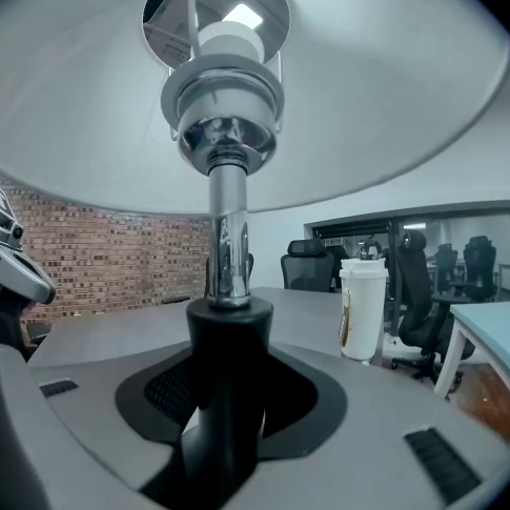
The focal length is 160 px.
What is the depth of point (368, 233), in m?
1.430
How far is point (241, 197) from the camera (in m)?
0.070
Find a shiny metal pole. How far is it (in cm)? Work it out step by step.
Position in the image: (229, 285)
Endpoints: (210, 236), (247, 236)
Size in pixels = 247 - 210 = 37 px
True size ≈ 1.7 cm
Depth = focal length · true size / size in pixels = 160 · 1.7 / 37 = 7.4 cm
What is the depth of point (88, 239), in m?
1.377
